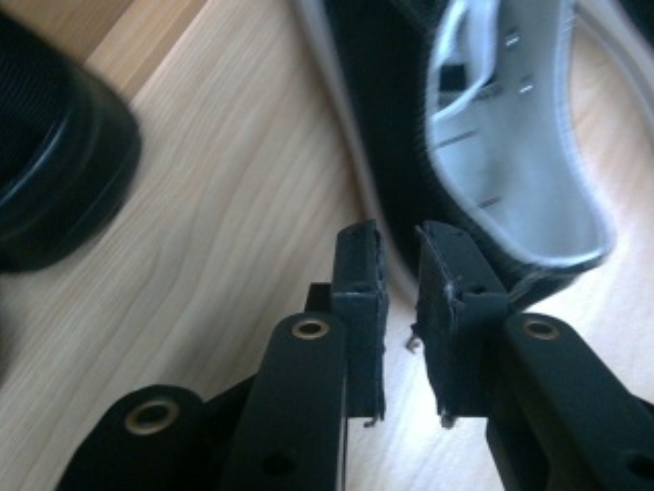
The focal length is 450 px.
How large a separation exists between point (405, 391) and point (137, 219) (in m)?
0.132

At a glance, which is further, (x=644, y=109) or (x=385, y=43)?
(x=644, y=109)

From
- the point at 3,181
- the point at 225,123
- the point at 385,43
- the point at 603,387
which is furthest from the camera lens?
the point at 225,123

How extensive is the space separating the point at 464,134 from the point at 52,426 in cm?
19.3

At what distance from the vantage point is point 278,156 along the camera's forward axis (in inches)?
7.76

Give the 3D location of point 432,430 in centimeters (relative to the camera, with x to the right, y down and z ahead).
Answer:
(4.3, 7.5, 17.7)

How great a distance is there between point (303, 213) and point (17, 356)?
0.124 m

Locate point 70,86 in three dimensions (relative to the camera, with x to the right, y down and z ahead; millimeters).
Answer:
(-80, -49, 143)

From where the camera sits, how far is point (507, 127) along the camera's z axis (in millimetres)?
163

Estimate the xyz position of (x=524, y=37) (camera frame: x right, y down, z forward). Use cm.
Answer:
(7.3, -7.6, 15.8)

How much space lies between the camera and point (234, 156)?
0.644 feet

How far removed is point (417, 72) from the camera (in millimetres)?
145

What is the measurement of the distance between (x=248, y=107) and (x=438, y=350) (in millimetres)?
152

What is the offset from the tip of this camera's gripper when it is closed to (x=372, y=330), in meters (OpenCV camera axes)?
(-0.009, 0.008, -0.032)

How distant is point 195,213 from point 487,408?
147 millimetres

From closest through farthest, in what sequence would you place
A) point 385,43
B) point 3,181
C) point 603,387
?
1. point 603,387
2. point 3,181
3. point 385,43

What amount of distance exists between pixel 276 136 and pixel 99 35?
0.289 feet

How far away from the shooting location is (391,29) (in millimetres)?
151

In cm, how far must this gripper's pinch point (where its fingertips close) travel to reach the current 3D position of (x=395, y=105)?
6.7

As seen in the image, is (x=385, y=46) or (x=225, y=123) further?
(x=225, y=123)

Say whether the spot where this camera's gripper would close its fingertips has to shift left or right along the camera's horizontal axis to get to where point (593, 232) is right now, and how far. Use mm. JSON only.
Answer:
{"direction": "right", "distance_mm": 59}

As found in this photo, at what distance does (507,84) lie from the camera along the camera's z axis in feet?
0.534

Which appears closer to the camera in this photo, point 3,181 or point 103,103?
point 3,181

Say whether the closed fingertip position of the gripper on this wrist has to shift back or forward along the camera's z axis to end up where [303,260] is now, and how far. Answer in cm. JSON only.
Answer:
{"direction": "forward", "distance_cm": 7.6}

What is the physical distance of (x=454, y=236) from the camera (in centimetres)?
9.8

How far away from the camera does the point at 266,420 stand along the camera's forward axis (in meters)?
0.056

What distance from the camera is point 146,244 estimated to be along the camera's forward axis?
0.618 ft
